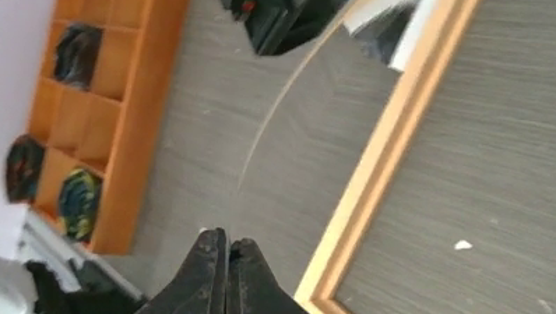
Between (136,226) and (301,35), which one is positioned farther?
(136,226)

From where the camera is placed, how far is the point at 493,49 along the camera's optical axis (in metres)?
0.42

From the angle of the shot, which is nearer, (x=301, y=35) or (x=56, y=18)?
(x=301, y=35)

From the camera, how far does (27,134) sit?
84.1cm

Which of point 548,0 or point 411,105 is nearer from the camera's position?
point 548,0

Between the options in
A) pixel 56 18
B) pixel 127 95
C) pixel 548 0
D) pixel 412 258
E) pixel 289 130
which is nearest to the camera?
pixel 548 0

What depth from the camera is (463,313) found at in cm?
41.0

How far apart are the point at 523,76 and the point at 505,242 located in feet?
0.36

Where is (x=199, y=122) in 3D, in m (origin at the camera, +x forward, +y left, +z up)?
(0.641, 0.085, 0.037)

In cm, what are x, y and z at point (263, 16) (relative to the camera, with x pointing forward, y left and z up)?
(40.1, 1.0, 9.3)

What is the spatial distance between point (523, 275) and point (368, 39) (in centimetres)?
21.7

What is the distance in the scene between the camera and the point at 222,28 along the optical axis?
63.5cm

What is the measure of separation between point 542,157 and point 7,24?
705 mm

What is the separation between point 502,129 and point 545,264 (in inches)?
3.61

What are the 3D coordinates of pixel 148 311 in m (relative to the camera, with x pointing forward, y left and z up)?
(0.091, 0.020, -0.024)

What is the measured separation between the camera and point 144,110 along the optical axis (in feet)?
2.22

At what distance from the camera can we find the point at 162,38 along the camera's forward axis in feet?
2.21

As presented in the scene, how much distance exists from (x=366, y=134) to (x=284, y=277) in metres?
0.14

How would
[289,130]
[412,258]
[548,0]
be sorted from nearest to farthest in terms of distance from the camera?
1. [548,0]
2. [412,258]
3. [289,130]

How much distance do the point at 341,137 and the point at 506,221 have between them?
15.2 centimetres

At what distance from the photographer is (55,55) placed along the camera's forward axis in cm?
75.6

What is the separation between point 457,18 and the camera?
1.456ft

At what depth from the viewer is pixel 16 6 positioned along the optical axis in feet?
2.66
